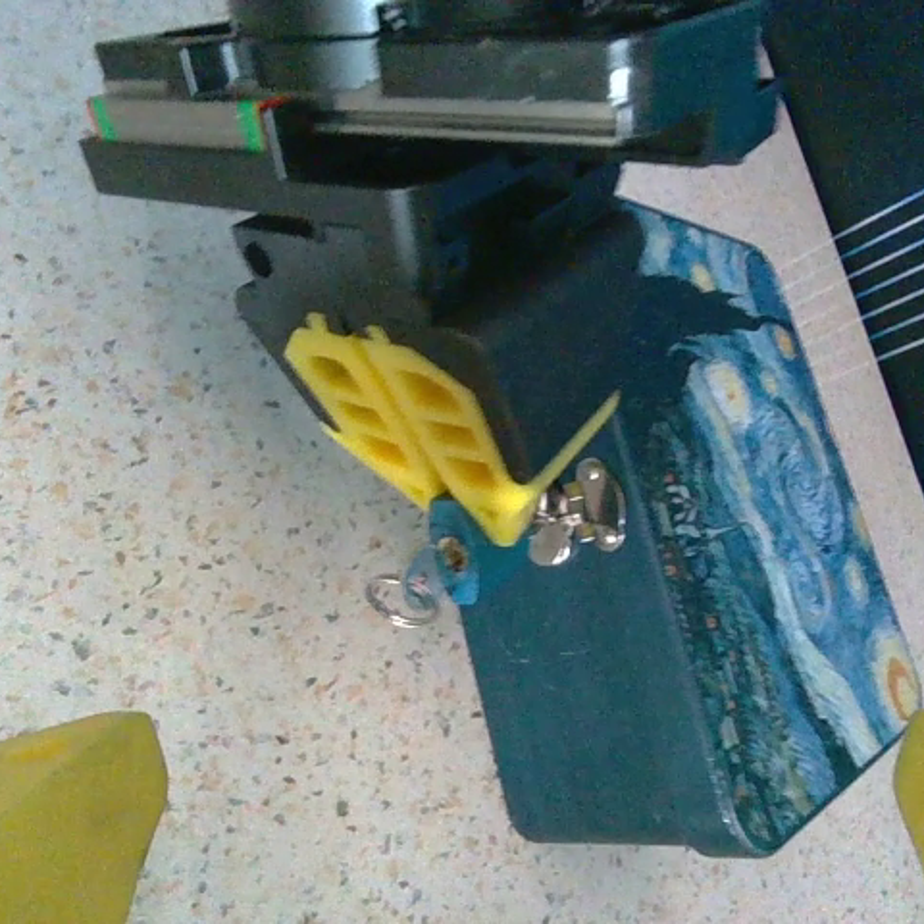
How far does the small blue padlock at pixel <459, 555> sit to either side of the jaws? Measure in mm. left 14mm
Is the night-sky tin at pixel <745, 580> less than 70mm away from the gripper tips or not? no
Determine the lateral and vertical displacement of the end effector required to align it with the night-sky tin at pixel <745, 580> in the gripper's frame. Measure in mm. right 58mm / down 41mm
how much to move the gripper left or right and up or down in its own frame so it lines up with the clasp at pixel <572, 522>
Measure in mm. right 12mm / down 22mm
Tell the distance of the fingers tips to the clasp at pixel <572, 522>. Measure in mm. 97mm
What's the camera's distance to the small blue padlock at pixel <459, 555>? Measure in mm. 162mm
